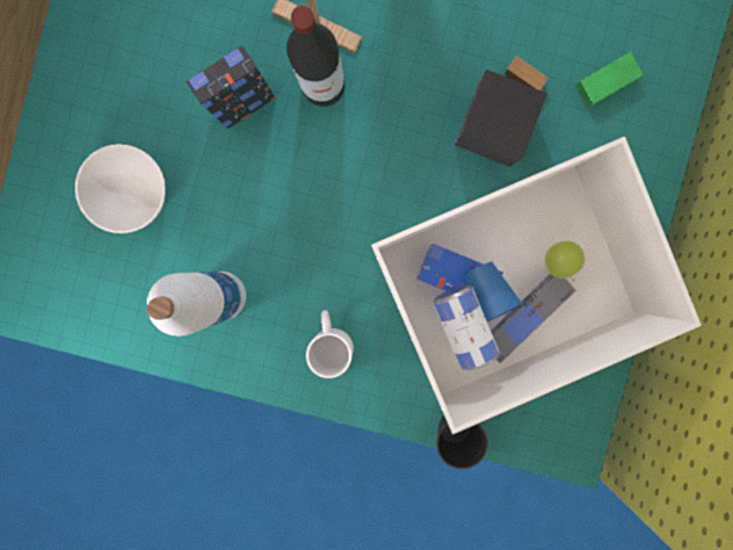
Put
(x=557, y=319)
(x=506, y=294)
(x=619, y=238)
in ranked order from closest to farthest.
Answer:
(x=506, y=294) → (x=619, y=238) → (x=557, y=319)

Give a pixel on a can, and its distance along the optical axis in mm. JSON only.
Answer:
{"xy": [466, 327], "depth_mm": 923}

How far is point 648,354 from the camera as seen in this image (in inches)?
45.60

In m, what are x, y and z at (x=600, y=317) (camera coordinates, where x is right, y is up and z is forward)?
(0.427, -0.077, 1.093)

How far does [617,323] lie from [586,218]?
0.642 ft

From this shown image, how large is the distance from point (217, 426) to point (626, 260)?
1.480 meters

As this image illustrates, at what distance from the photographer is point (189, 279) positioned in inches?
34.22

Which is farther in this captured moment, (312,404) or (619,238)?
(312,404)

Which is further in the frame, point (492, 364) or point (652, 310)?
point (492, 364)

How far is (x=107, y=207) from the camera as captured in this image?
1.096 m

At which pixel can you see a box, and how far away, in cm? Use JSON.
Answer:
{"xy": [500, 118], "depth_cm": 99.6}

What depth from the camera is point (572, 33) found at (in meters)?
1.088

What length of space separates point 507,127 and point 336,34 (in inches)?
13.63

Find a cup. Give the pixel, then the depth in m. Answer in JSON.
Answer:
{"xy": [492, 291], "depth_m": 0.956}

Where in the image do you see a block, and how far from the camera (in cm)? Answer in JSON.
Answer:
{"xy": [525, 73], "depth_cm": 106.3}

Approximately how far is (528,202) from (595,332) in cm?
26.2

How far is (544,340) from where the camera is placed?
1096 millimetres

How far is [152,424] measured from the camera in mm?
2050

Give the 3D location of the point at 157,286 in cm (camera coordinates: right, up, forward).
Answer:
(-28.8, -1.6, 86.3)

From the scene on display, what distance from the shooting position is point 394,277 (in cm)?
109.9

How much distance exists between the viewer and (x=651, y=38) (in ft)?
3.561
